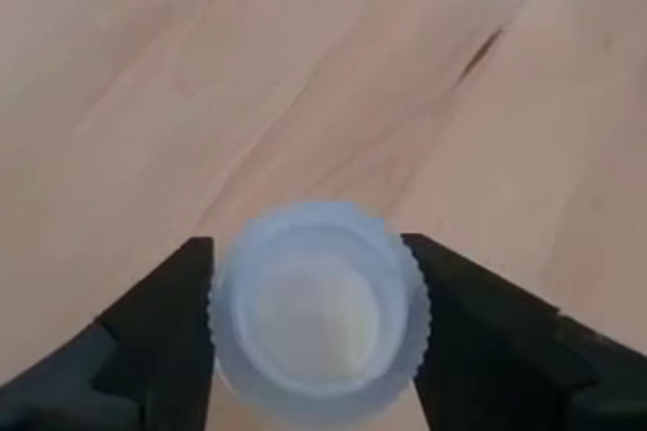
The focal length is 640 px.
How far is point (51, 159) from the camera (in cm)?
18.4
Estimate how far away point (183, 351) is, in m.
0.073
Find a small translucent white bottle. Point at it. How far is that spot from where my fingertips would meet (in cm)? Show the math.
Where the fingertips would meet: pixel (320, 266), depth ≈ 10.9 cm
Small translucent white bottle: pixel (318, 290), depth ≈ 9.4 cm
Ahead = object depth - fingertip depth = 9.4 - 10.9 = -1.5 cm
Right of the fingertips ≈ -0.2 cm
Down from the fingertips ≈ 0.1 cm
Distance = √(ahead² + right² + down²) = √((-1.5)² + (-0.2)² + 0.1²) = 1.5 cm
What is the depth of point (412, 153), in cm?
20.3
